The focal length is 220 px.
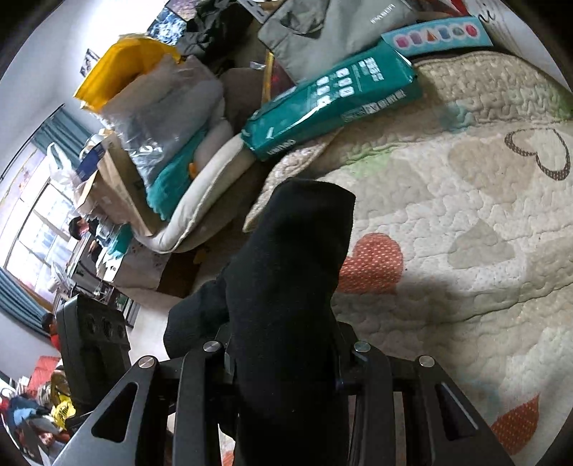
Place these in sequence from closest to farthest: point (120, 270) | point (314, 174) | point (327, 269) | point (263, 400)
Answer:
point (263, 400)
point (327, 269)
point (314, 174)
point (120, 270)

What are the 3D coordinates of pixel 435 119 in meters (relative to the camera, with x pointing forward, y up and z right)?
(0.223, 0.186, 0.222)

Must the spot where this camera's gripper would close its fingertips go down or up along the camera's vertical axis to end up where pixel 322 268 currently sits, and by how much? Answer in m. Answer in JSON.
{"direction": "up", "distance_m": 0.026}

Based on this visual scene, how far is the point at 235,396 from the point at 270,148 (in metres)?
0.38

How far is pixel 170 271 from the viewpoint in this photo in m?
1.06

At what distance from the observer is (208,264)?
115.4 cm

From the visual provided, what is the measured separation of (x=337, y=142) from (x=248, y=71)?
0.47m

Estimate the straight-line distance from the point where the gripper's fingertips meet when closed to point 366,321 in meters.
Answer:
0.11

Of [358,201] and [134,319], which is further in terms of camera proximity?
[134,319]

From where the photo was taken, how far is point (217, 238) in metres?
1.22

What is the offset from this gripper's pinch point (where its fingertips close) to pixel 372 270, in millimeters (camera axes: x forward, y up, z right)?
(82, 13, 90)

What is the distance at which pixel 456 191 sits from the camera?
0.590ft

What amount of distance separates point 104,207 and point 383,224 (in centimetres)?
106.5

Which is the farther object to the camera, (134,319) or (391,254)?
(134,319)

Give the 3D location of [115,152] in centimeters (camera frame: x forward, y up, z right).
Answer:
(52.3, 31.5, -55.8)

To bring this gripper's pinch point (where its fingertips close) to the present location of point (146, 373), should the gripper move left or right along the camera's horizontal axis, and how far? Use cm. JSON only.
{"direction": "left", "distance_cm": 5.2}

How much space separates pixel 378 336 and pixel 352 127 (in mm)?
296

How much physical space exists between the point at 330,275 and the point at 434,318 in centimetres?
12.5

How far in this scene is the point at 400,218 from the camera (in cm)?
21.6

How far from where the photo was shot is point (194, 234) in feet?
1.60

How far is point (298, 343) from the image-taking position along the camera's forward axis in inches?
3.13

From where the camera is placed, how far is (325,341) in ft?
0.28

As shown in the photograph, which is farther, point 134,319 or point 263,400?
point 134,319

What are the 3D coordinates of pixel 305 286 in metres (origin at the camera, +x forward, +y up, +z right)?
(0.096, -0.018, 0.010)

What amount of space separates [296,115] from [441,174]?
0.786 ft

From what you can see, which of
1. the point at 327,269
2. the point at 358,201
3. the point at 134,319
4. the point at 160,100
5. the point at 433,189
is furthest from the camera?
the point at 134,319

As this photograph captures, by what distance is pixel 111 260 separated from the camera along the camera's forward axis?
1037mm
